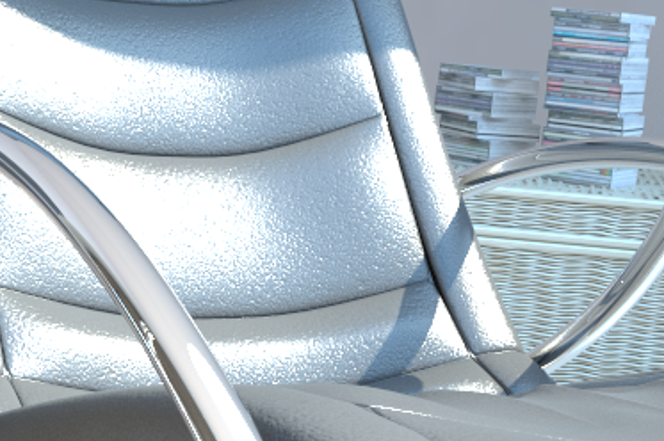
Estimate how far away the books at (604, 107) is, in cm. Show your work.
Endpoints: (603, 12), (586, 186)
Real size ≈ 30.0 cm
Size in pixels = √((603 − 586)² + (186 − 12)²) = 175 px
Focal length ≈ 1580 px
Distance from the camera = focal length × real size / size in pixels = 1580 × 30.0 / 175 = 270.9 cm
